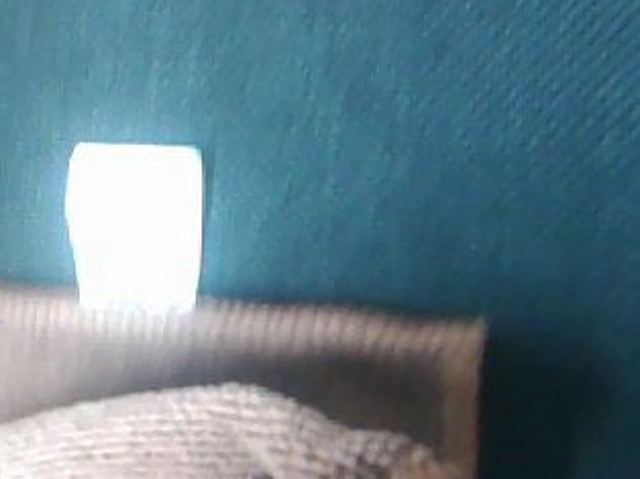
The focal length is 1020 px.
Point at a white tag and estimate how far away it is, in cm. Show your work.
Location: (131, 192)
Edge pixels: (131, 308), (136, 145)
Size in the image = √((136 - 131)² + (308 - 145)²) = 163 px
Real size ≈ 2.7 cm
Depth = focal length · real size / size in the image = 1020 · 2.7 / 163 = 16.9 cm
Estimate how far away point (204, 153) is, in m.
0.16
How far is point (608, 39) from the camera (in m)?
0.14
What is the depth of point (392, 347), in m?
0.15
